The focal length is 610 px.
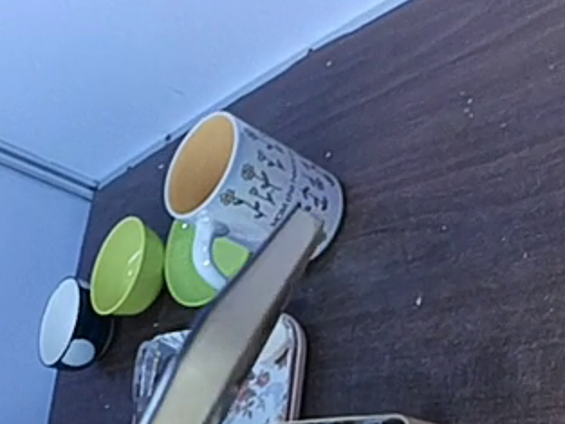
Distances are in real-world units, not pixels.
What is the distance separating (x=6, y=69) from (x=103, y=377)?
41.3 centimetres

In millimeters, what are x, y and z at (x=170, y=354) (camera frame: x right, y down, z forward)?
(-111, 141, 590)

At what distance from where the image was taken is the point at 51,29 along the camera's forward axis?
2.154ft

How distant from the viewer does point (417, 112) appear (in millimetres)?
479

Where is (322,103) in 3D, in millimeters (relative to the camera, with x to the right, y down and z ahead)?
(38, -103, 577)

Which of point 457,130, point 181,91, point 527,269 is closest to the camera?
point 527,269

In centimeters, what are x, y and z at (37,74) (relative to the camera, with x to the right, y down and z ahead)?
(-31.0, -18.2, 73.1)

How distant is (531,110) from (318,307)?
0.22m

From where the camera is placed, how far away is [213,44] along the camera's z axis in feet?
2.17

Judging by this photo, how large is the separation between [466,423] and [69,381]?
575 mm

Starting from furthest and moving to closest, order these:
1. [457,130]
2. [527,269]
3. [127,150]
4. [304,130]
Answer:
[127,150], [304,130], [457,130], [527,269]

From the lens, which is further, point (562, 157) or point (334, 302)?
point (334, 302)

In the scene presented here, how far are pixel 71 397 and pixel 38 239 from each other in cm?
28.5

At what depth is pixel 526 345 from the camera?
338 millimetres

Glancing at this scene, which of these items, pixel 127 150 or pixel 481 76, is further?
pixel 127 150

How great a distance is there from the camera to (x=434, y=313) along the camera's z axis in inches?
15.57

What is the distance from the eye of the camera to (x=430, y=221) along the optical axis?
1.407 ft

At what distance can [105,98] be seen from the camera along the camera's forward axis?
2.517 feet

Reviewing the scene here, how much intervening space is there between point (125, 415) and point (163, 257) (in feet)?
0.59

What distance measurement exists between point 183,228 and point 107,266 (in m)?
0.12

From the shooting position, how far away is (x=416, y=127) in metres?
0.47

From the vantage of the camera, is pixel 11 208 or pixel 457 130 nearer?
pixel 457 130

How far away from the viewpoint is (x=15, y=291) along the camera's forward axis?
0.85 metres
